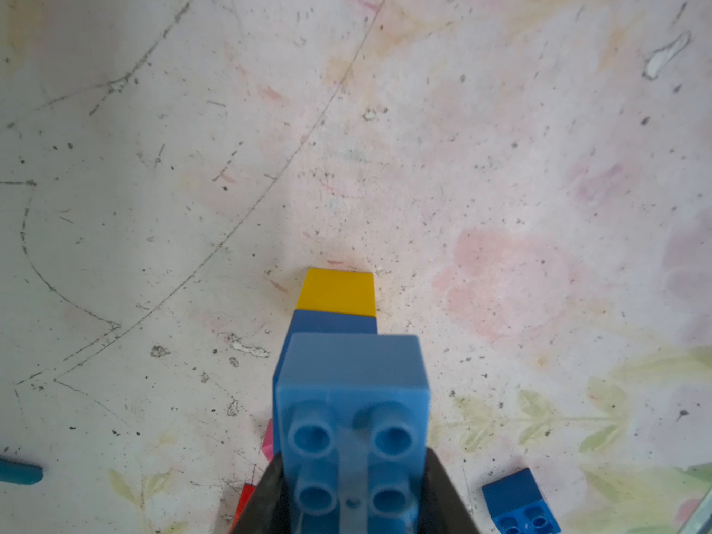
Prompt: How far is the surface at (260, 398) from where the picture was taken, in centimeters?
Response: 20.0

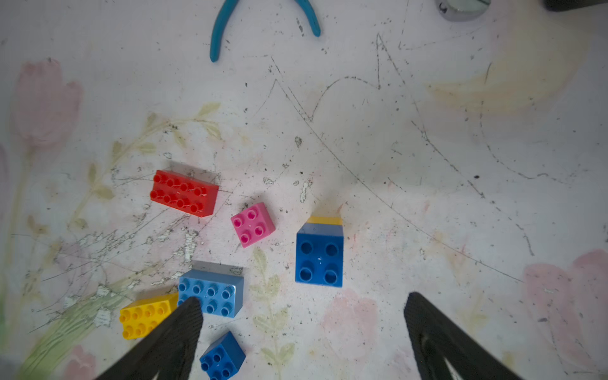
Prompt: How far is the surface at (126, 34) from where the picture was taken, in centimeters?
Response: 25.3

